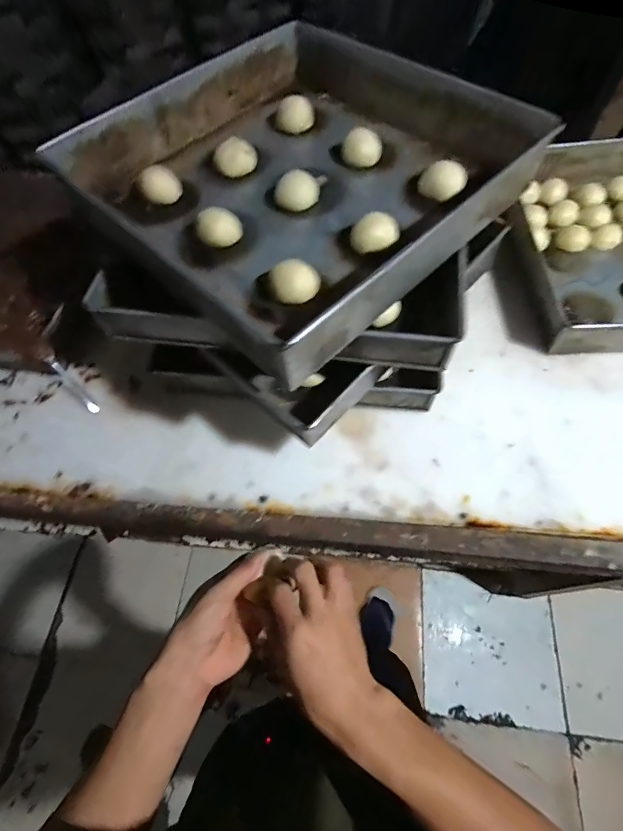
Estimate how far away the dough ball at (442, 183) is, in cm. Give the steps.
Opposite edges: (417, 181), (467, 181)
Real span ≈ 5.8 cm
Span in the image = 467 - 417 = 50 px
Focal length ≈ 390 px
Depth = focal length × real span / span in the image = 390 × 5.8 / 50 = 45.2 cm
